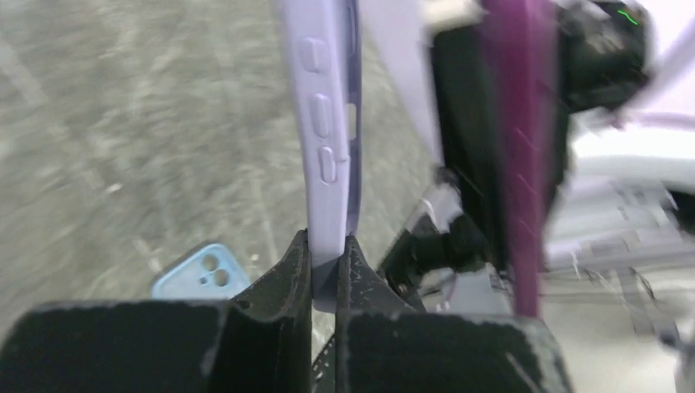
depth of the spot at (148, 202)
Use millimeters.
298 mm.
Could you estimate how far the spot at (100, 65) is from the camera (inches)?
11.7 in.
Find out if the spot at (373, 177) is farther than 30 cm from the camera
Yep.
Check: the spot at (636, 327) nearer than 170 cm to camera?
Yep.
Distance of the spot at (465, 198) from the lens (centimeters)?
20.0 cm.
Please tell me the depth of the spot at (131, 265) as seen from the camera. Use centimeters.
27.6 cm.
